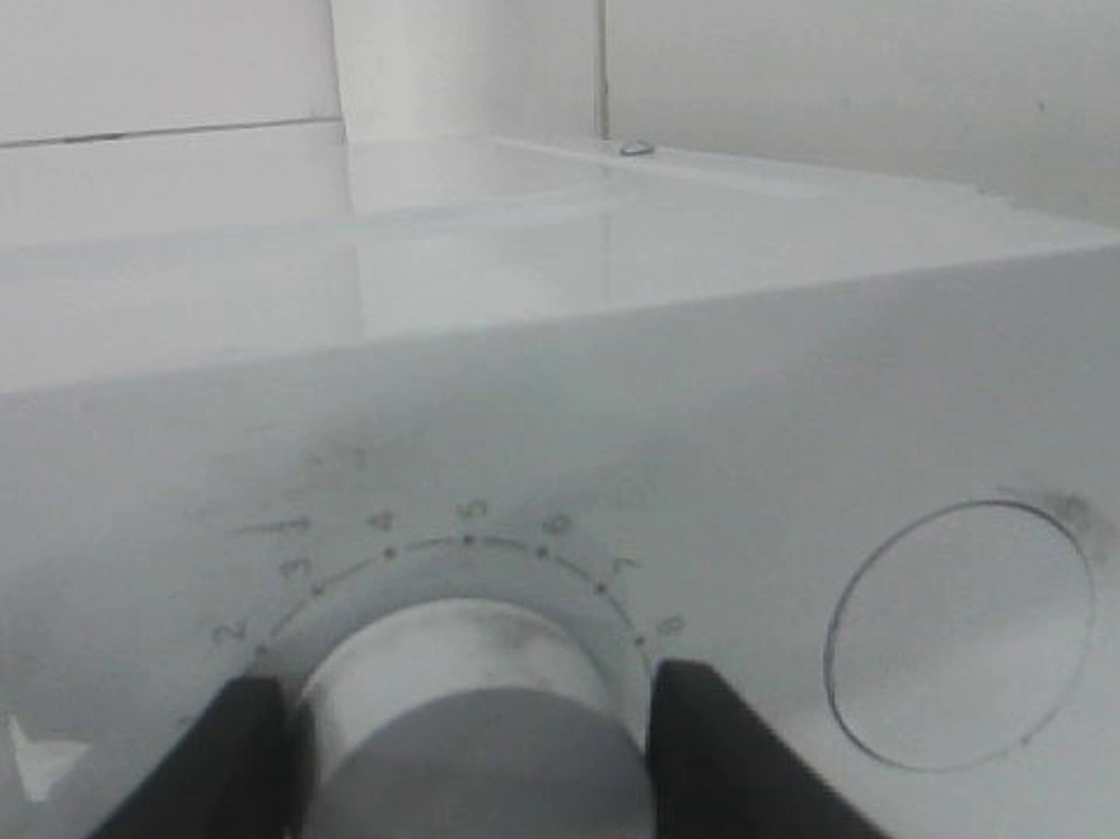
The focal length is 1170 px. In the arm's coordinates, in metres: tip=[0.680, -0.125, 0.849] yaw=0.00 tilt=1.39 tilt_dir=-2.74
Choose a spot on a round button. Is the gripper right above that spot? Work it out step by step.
Round button: pixel (966, 636)
Where the gripper would land: (451, 767)
Offset right in the image ≈ -0.008 m (measured in the arm's xy plane; from this camera angle, the point appears right of the landing spot)
Offset up in the image ≈ -0.003 m
Image right, in the arm's axes = (cos(yaw), sin(yaw)) = (cos(0.00), sin(0.00)) = (1.000, 0.000)
Image up, in the arm's axes = (-sin(yaw), cos(yaw)) = (0.000, 1.000)
Move = offset right × image right + offset up × image up = -0.008 × (1.000, 0.000) + (-0.003) × (0.000, 1.000) = (-0.008, -0.003) m
Goal = tip + move = (0.680, -0.125) + (-0.008, -0.003) = (0.672, -0.128) m
Distance to move = √((-0.008)² + (-0.003)²) = 0.009 m
Lined up (within 0.02 m)? 0.009 < 0.02, so yes
